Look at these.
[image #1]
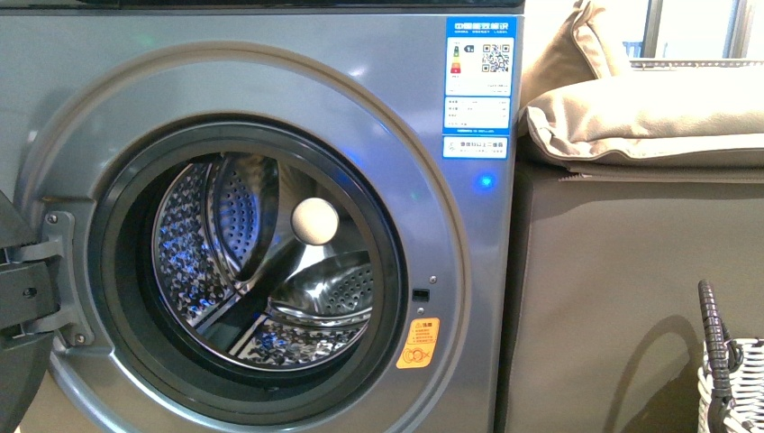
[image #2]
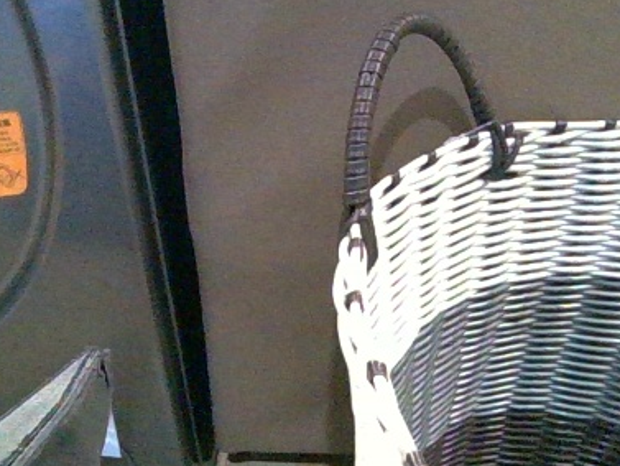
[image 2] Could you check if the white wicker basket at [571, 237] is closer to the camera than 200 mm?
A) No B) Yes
A
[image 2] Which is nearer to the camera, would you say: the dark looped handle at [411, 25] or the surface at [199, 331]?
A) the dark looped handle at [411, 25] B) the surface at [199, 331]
A
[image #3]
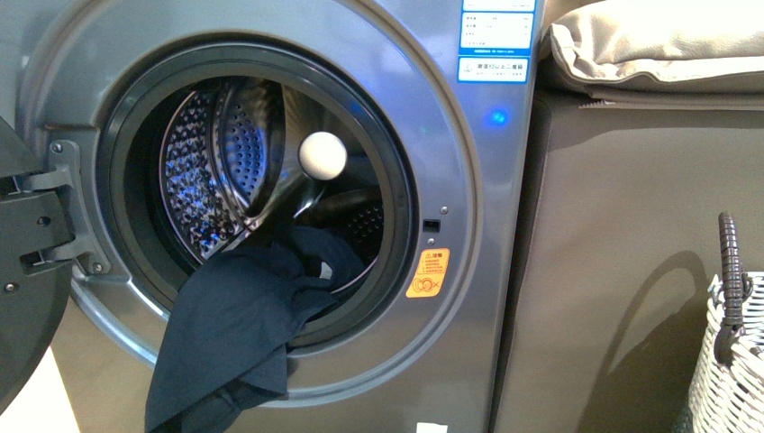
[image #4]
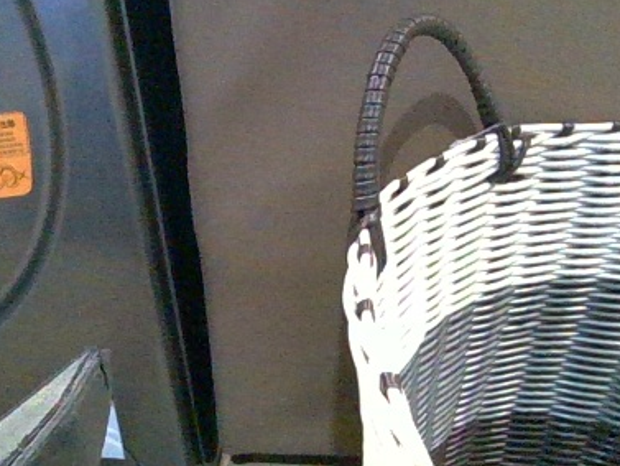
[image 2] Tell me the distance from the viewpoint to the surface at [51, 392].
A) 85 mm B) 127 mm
A
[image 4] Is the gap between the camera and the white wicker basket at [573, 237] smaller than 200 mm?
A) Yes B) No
B
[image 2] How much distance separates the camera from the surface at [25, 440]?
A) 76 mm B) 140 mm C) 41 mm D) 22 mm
A
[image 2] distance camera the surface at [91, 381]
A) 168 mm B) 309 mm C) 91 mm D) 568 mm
C
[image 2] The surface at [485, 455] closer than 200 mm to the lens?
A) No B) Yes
A
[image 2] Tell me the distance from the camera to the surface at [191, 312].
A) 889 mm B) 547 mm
B
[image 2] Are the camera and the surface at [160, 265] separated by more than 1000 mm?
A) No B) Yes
A
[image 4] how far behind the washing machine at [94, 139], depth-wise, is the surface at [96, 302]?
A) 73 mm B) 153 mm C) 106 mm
A
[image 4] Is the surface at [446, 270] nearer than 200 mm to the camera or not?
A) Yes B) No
B
